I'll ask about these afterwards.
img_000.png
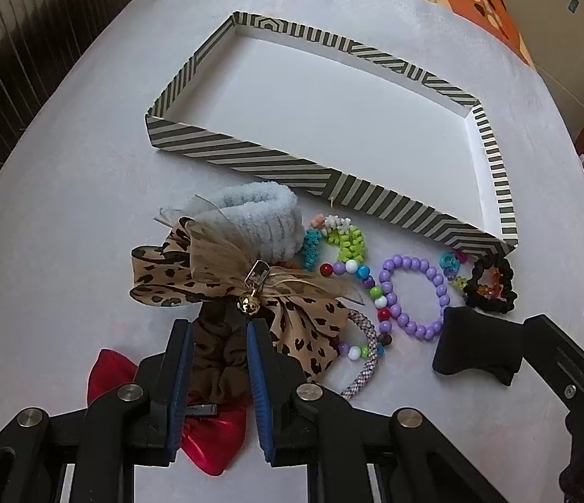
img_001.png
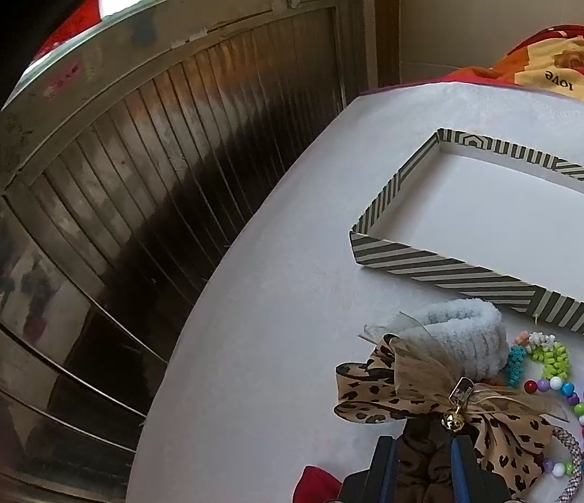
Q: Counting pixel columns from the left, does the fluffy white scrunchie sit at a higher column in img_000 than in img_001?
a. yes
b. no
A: b
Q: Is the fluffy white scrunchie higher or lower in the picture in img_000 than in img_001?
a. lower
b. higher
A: b
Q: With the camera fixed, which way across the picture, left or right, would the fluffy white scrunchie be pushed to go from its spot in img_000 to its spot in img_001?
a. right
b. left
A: a
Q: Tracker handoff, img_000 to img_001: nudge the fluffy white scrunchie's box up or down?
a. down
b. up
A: a
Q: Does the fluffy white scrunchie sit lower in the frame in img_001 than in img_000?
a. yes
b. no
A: a
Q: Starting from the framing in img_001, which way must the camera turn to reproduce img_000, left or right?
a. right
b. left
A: a
